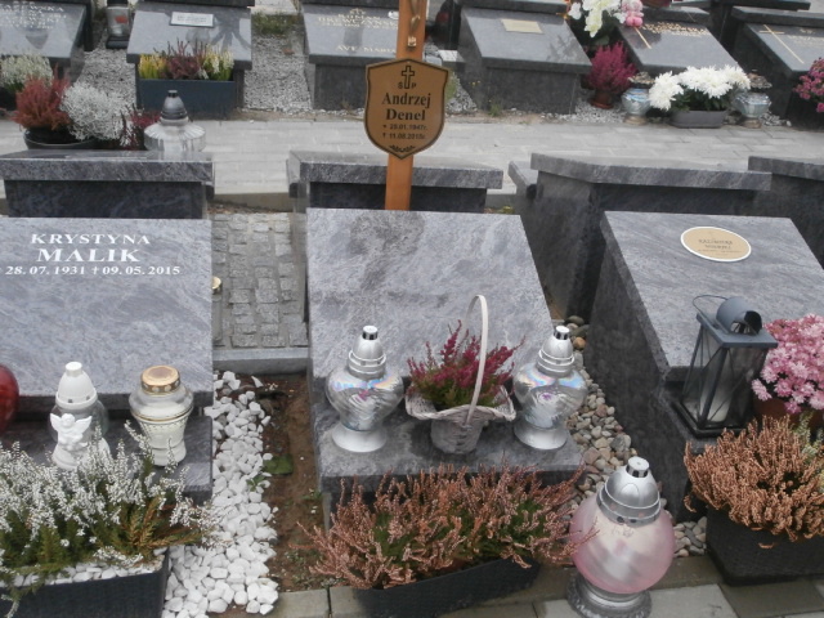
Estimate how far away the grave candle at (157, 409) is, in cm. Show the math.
Endpoints: (144, 370), (184, 459)
True size ≈ 21.3 cm
Size in the image = sqrt((184 - 144)^2 + (459 - 370)^2) = 98 px
Focal length ≈ 900 px
Distance = focal length * true size / size in the image = 900 * 21.3 / 98 = 195.6 cm
